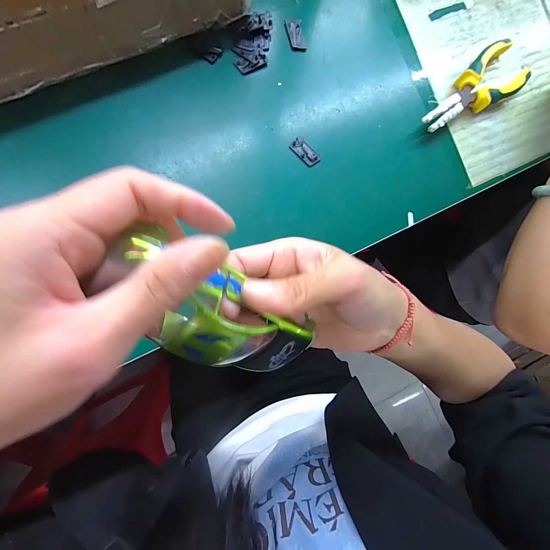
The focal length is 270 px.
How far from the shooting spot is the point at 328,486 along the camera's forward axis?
251 millimetres

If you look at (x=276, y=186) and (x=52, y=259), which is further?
(x=276, y=186)

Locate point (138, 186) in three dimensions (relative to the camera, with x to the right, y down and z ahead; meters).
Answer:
(-0.054, -0.035, 0.105)

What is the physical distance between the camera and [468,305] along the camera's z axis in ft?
1.64

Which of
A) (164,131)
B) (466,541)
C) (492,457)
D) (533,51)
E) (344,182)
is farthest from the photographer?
(533,51)

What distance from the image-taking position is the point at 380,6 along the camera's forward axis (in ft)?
1.02

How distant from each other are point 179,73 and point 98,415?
109.7cm

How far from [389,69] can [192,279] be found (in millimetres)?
362

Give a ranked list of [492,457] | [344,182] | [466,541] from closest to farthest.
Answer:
[466,541]
[492,457]
[344,182]

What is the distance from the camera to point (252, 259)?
0.16 meters

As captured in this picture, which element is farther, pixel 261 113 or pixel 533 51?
pixel 533 51

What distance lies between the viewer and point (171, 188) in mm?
112

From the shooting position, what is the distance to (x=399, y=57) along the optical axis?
0.32 m

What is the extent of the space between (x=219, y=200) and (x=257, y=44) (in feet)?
0.57

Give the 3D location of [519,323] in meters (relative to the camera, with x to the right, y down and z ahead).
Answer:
(0.301, 0.060, 0.326)

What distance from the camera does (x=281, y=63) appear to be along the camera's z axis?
28.7 cm

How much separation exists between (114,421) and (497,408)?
2.472 feet

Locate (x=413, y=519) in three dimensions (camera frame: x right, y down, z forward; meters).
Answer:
(0.088, 0.155, 0.168)

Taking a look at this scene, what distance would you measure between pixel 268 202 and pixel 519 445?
292 mm

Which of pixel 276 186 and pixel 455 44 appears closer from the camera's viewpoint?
pixel 276 186

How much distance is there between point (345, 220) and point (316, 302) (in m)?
0.18

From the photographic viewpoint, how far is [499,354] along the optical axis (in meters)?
0.26

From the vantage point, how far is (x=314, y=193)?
0.949 ft
